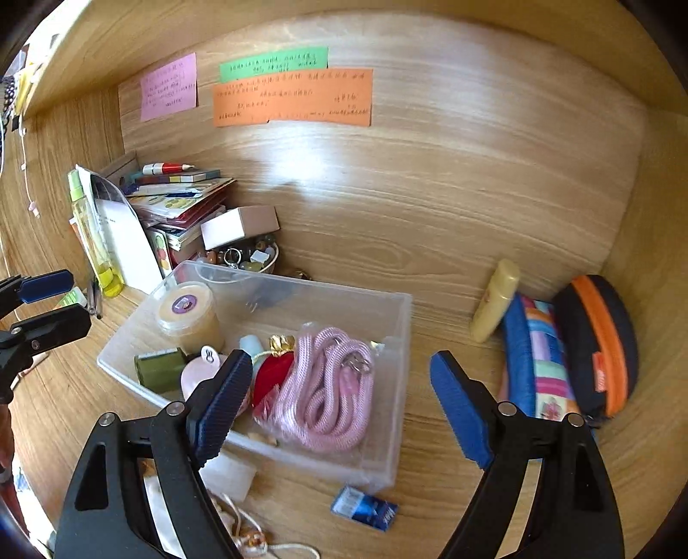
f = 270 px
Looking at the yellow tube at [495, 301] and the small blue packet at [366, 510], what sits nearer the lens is the small blue packet.
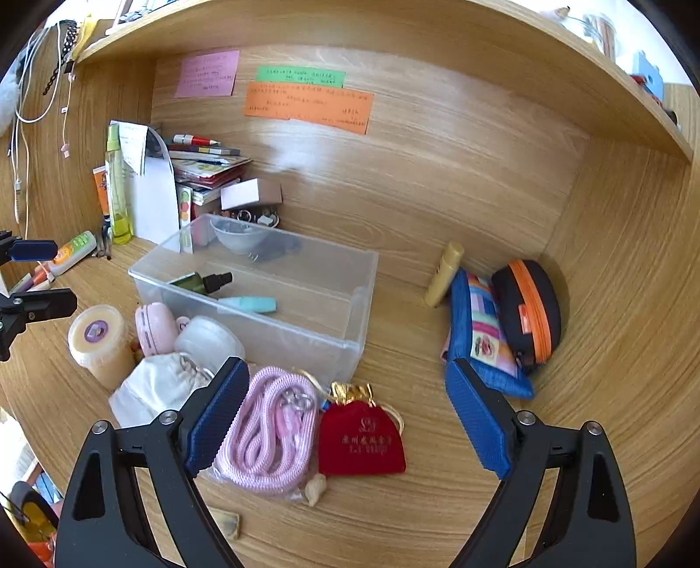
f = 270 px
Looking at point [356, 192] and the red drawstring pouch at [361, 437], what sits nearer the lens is the red drawstring pouch at [361, 437].
